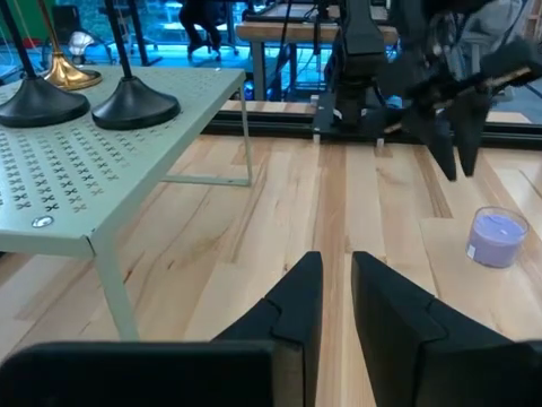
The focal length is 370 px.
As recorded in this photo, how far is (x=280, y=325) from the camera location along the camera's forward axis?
6.3 cm

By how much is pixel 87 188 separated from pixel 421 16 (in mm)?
323

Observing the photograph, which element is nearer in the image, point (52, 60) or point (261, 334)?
point (261, 334)

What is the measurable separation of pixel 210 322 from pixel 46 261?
204 millimetres

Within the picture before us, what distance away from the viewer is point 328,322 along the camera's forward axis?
314mm

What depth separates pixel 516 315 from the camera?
304 millimetres

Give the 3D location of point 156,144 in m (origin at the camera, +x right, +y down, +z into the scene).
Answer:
(-0.080, -0.042, 0.267)

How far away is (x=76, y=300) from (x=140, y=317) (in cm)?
6.9

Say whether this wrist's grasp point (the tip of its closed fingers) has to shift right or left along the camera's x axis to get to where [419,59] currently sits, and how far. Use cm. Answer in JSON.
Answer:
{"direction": "right", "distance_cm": 11.9}

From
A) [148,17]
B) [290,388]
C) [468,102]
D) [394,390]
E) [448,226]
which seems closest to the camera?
[290,388]

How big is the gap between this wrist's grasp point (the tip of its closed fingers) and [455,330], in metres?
0.05

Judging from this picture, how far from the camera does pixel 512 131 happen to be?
1.964 feet

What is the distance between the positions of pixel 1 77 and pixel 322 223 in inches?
166.54

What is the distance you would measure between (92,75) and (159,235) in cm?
18.7

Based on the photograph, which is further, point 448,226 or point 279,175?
point 279,175

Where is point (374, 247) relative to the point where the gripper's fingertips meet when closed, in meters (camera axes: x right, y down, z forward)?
(0.094, 0.028, 0.285)

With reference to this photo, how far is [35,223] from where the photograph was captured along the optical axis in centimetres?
19.0

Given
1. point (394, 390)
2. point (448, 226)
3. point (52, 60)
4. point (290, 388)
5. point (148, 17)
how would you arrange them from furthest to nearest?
point (148, 17), point (448, 226), point (52, 60), point (394, 390), point (290, 388)

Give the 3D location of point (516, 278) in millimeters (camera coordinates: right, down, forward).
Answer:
(245, 75, 341)

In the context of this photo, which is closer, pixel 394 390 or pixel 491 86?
pixel 394 390

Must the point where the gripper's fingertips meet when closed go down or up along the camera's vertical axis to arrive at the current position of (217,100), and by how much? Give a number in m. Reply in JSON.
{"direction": "up", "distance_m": 0.117}

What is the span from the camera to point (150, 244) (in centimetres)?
42.0

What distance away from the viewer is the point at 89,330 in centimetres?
32.5

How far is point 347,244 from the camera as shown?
40.0cm

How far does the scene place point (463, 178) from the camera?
50.9 centimetres

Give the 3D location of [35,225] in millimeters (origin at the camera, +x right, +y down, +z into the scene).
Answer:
(-115, 11, 189)

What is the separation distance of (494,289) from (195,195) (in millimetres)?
371
